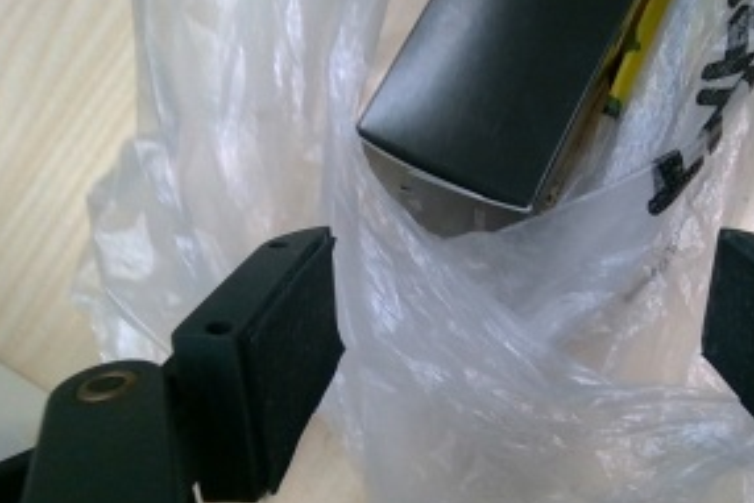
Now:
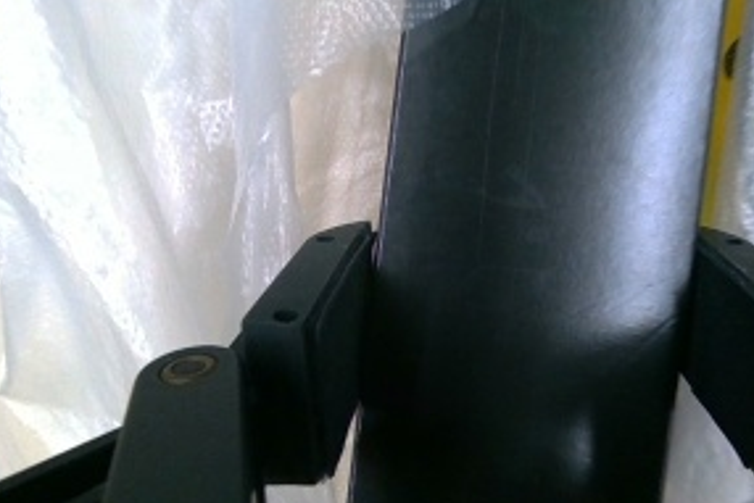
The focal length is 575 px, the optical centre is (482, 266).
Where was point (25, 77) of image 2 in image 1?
out of view
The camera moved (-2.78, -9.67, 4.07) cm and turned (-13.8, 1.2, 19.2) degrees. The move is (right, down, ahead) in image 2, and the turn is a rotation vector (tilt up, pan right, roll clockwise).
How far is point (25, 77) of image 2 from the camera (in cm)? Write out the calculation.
In image 1: out of view, so can't triangulate
Estimated depth ~ 14.7 cm
